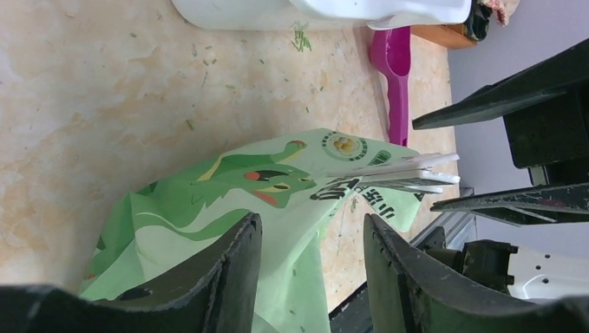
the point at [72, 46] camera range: 25.1cm
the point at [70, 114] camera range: 24.9cm
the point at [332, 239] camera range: 46.0cm
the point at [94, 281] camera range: 23.8cm
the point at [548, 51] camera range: 69.9cm
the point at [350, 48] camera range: 48.7cm
